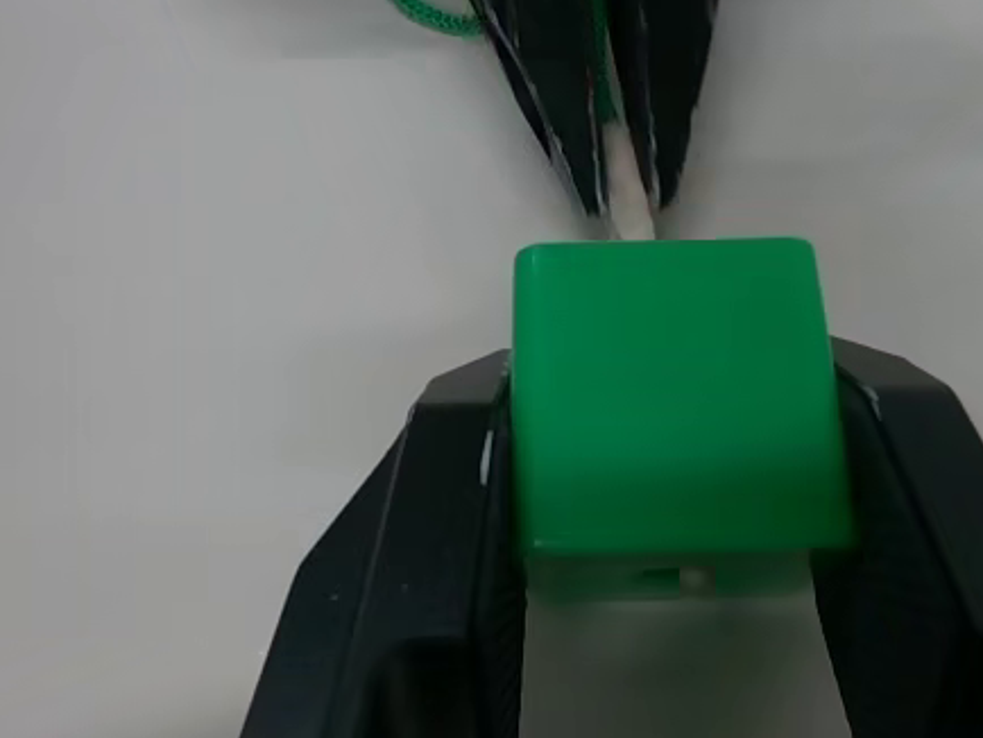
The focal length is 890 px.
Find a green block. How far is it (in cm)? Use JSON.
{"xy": [673, 390], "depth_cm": 7.4}
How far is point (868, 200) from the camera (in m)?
0.11
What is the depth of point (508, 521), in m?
0.07
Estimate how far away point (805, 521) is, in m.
0.07
